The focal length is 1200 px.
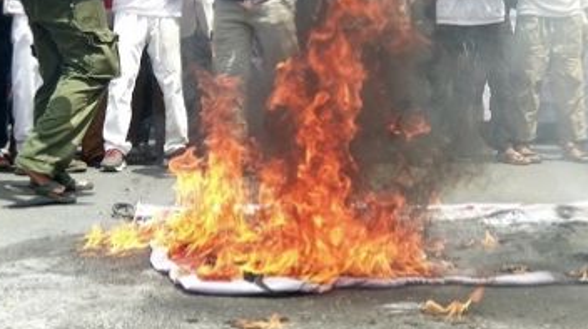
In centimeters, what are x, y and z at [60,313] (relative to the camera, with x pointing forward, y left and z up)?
(427, 82, -52)

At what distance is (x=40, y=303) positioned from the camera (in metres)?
4.41

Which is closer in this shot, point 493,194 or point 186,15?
point 493,194

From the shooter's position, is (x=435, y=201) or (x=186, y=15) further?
(x=186, y=15)

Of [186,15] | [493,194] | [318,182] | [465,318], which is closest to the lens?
[465,318]

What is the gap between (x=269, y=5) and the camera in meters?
7.74

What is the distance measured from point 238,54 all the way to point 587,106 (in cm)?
357

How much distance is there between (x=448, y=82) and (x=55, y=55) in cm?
312

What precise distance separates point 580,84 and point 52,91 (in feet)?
15.1

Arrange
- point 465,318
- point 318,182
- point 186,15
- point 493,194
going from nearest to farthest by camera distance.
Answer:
point 465,318, point 318,182, point 493,194, point 186,15

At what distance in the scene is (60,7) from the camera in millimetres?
6436

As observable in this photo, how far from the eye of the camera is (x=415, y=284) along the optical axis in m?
4.63

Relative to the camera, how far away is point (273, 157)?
5221 millimetres

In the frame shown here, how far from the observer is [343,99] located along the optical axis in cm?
519

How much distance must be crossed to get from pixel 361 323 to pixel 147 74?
5.28 m

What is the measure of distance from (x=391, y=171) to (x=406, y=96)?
68cm

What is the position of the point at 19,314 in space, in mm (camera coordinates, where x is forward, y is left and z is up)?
(4240, 958, -523)

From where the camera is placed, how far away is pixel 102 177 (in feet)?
25.9

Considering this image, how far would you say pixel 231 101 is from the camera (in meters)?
6.53

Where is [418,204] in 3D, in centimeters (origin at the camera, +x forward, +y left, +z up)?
(529, -55, -18)

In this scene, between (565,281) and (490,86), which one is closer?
(565,281)

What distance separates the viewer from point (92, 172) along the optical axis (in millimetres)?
8177

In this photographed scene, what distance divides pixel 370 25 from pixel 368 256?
1.26m
